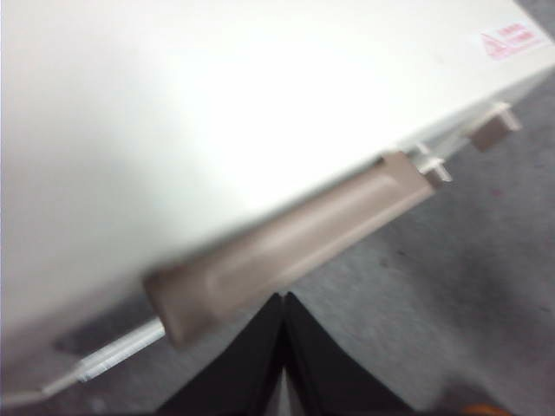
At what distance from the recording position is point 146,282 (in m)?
0.14

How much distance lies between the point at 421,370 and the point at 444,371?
0.02m

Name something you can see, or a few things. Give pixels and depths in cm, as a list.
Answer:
- handle (295, 239): 16.2 cm

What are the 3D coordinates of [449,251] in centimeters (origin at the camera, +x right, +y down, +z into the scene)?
(17.6, 4.6, 42.1)

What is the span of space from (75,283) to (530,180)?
0.53m

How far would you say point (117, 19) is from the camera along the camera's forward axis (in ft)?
0.55

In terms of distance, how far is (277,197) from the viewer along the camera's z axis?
0.524 ft

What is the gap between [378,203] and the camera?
0.589ft

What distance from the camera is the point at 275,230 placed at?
0.16 m

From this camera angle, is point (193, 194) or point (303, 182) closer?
point (193, 194)

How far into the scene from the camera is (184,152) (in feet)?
0.49

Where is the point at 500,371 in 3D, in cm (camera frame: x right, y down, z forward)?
(20.6, 15.5, 37.6)

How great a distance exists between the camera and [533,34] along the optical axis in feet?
0.79

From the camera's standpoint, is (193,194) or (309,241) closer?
(193,194)

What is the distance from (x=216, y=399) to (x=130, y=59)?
14.1 cm

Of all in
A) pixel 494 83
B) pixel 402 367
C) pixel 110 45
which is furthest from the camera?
pixel 402 367

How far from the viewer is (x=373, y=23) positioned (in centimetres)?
20.6

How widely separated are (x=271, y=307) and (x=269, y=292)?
45 mm
